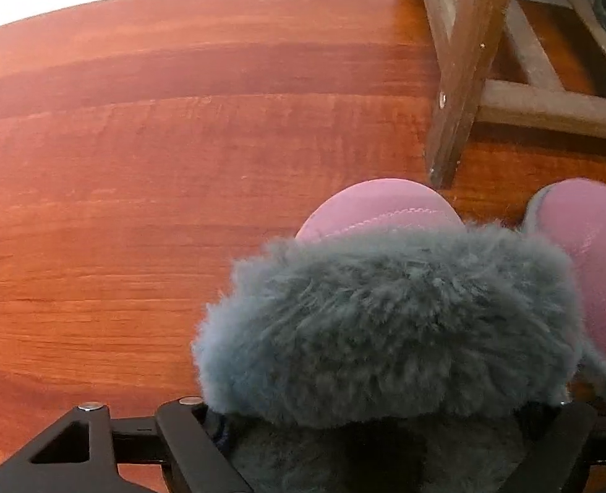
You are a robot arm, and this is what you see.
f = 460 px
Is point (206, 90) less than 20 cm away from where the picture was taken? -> no
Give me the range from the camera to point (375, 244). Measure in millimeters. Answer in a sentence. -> Point (375, 244) lies at roughly 89 mm from the camera.
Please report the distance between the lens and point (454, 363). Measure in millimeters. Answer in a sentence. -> From the lens, point (454, 363) is about 82 mm away.
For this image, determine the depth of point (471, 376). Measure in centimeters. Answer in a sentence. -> The camera is separated from point (471, 376) by 8.3 cm.
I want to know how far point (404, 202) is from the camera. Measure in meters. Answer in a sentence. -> The distance between the lens and point (404, 202) is 0.174 m.
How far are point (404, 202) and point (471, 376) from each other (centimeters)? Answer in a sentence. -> The segment joining point (404, 202) and point (471, 376) has a length of 10.1 cm.
